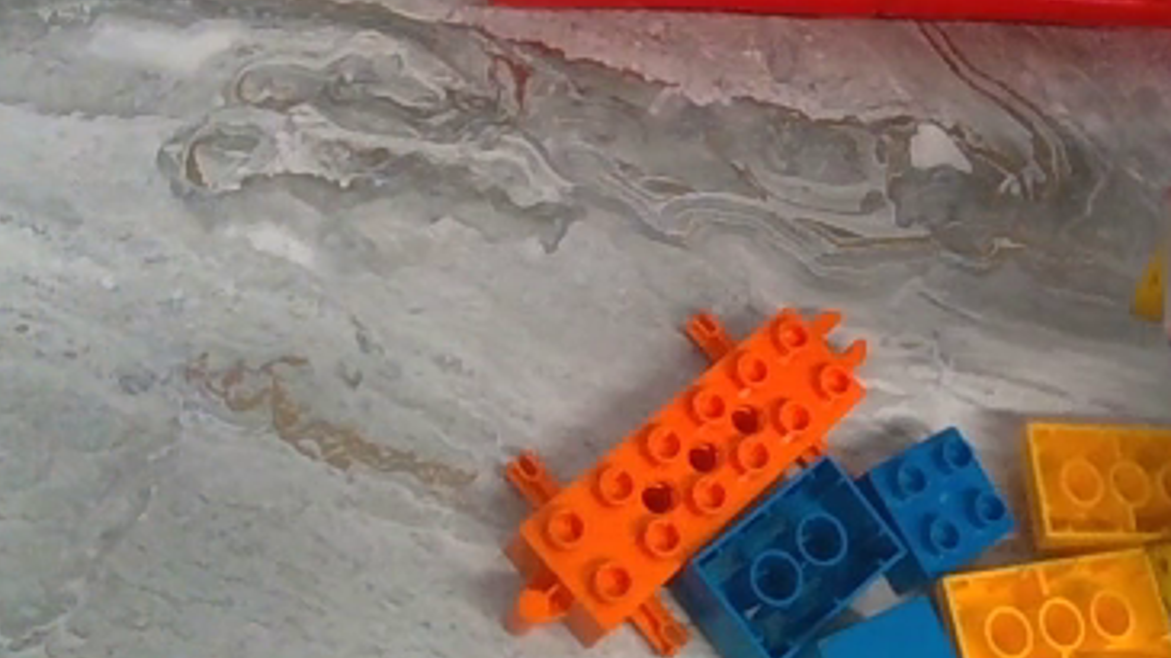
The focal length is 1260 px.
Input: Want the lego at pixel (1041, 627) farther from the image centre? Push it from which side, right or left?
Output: Left
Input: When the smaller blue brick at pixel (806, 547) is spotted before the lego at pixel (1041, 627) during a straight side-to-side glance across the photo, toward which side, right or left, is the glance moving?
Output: Right
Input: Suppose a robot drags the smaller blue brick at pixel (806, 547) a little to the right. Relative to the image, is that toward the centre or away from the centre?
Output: Away from the centre
